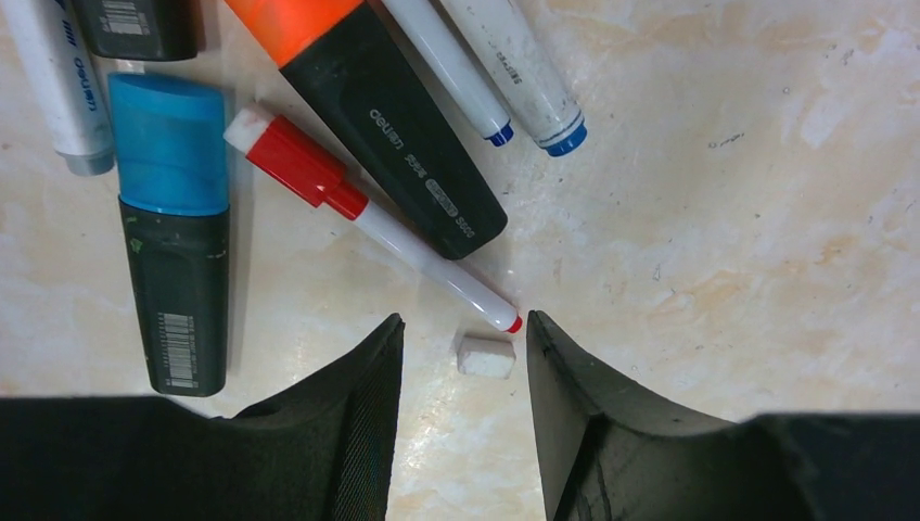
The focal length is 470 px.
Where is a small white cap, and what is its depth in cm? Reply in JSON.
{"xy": [251, 124], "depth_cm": 12.1}
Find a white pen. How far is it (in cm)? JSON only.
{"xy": [489, 109], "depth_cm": 12.6}
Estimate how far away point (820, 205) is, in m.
0.17
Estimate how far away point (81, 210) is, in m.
0.14
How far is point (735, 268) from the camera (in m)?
0.18
